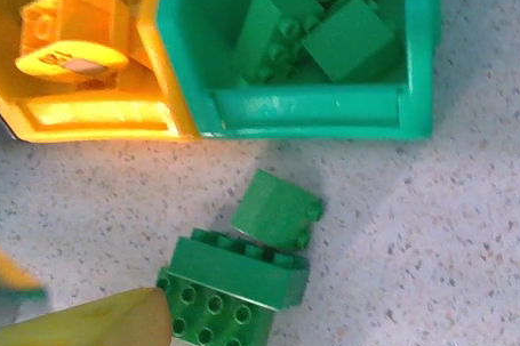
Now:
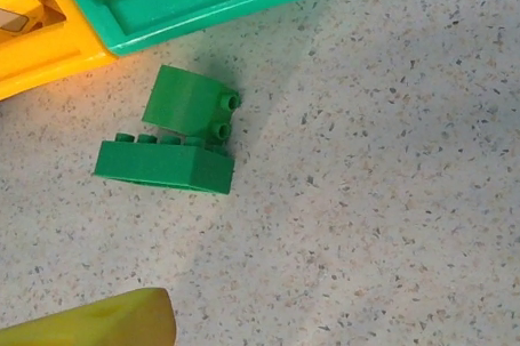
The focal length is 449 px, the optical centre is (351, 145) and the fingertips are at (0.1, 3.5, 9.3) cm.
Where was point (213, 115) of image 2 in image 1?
[301, 228]
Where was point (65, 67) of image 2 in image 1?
[144, 134]
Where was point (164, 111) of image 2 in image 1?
[254, 220]
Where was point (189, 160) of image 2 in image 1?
[279, 283]
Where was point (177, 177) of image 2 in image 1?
[262, 295]
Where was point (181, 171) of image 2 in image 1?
[268, 291]
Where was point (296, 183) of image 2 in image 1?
[374, 312]
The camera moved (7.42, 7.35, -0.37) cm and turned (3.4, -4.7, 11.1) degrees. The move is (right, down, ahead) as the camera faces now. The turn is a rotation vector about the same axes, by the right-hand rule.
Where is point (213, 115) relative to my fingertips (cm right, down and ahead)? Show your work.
Same point in image 1: (301, 228)
Lens distortion: small
With the camera's turn undone = (301, 228) rotated by (-3.4, 4.7, -11.1) degrees = (357, 260)
Parallax in y = 260 - 115 = 145 px
Pixels from centre = 260 - 145 = 115 px
Depth = (focal length × move down - pixels from centre × move ahead) / parallax = (449 × 7.35 - 115 × (-0.37)) / 145 = (3300.15 - (-42.55)) / 145 = 3342.7 / 145 = 23.1 cm
Right of the camera = (x - centre x) × depth / focal length = (213 - 351) × 23.1 / 449 = -7.1 cm
Down from the camera = (y - centre y) × depth / focal length = (115 - 145) × 23.1 / 449 = -1.5 cm
From the fingertips = (right, down, depth) - fingertips = (-7.1, -1.5, 23.1) - (0.1, 3.5, 9.3) = (-7.2, -5.0, 13.8) cm
Between the fingers? no
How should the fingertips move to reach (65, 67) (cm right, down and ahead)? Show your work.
Same point in image 1: (144, 134)
Lens distortion: small
With the camera's turn undone = (144, 134) rotated by (-3.4, 4.7, -11.1) degrees = (191, 196)
Parallax in y = 196 - 67 = 129 px
Pixels from centre = 196 - 145 = 51 px
Depth = (focal length × move down - pixels from centre × move ahead) / parallax = (449 × 7.35 - 51 × (-0.37)) / 129 = (3300.15 - (-18.87)) / 129 = 3319.02 / 129 = 25.7 cm
Right of the camera ≈ -16.6 cm
Down from the camera ≈ -4.5 cm
From the fingertips = (right, down, depth) - fingertips = (-16.6, -4.5, 25.7) - (0.1, 3.5, 9.3) = (-16.7, -8.0, 16.4) cm
Between the fingers? no
